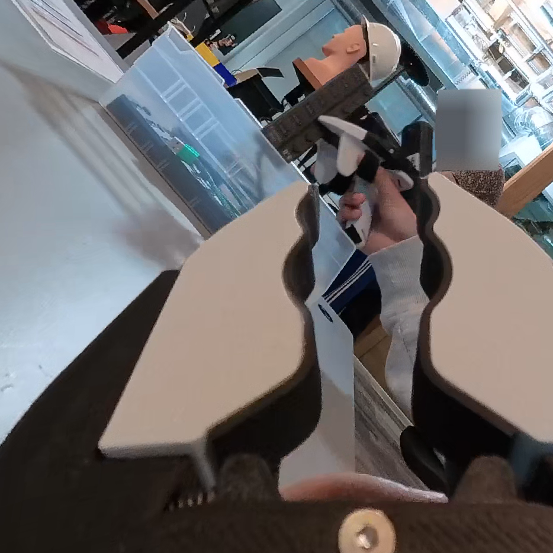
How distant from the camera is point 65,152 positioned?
1.121 ft

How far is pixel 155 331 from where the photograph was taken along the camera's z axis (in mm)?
87

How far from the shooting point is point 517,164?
4.005 meters

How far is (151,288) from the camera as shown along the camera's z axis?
9.7cm

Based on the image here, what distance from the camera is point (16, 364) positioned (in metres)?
0.186

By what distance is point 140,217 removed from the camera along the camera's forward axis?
1.207 ft
